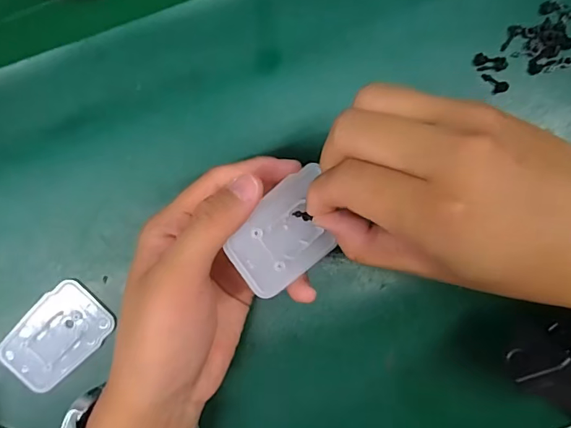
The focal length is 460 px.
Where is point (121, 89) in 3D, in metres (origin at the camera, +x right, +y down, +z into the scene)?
(-0.100, -0.076, 0.284)

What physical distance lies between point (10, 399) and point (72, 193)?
0.462ft

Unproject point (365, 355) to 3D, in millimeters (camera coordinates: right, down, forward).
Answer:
(52, 92, 292)

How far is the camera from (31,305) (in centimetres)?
28.4

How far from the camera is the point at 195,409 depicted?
0.241m

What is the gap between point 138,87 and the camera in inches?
11.18

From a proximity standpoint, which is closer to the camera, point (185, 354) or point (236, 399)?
point (185, 354)

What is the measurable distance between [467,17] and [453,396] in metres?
0.245

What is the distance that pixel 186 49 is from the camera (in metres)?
0.283

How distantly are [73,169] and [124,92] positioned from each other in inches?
2.27

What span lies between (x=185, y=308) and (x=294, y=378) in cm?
12.5

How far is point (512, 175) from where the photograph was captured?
16.7 cm

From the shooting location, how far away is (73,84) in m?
0.282

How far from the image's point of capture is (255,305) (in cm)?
29.4

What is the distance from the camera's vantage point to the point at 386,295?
29.4cm

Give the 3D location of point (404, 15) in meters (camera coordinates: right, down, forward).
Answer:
(0.075, -0.124, 0.292)

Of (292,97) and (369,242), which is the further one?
(292,97)

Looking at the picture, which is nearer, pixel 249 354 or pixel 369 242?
pixel 369 242

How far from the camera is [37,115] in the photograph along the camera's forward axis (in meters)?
0.282

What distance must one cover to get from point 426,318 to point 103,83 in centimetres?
25.2

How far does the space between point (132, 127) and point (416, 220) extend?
0.630ft
